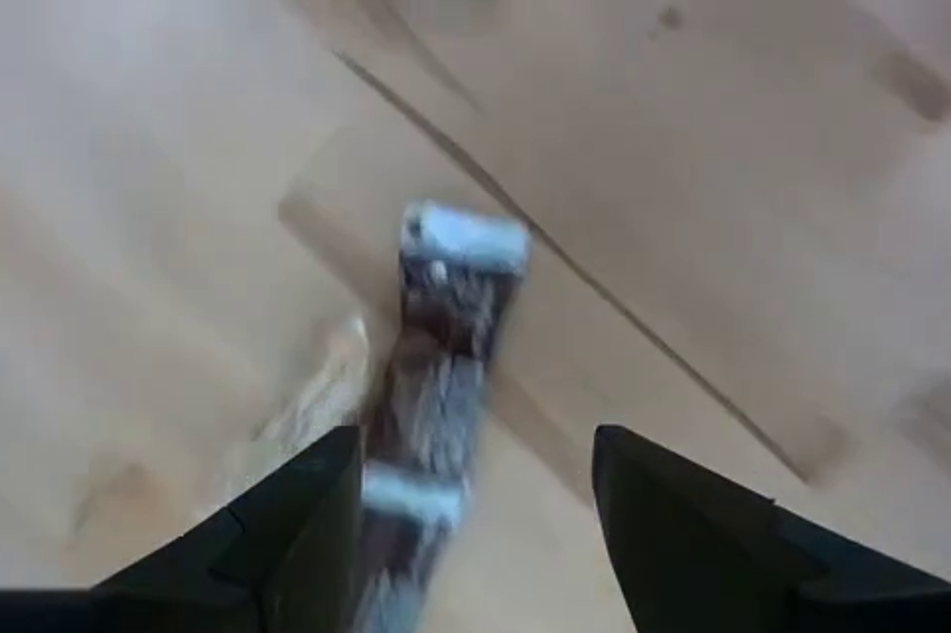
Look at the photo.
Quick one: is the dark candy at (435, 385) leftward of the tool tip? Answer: yes
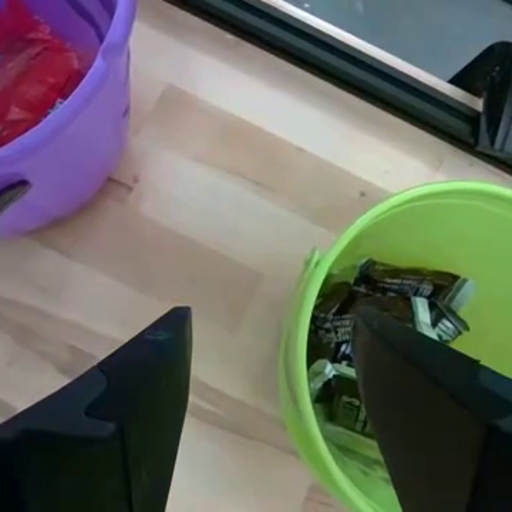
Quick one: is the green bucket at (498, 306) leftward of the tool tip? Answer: no
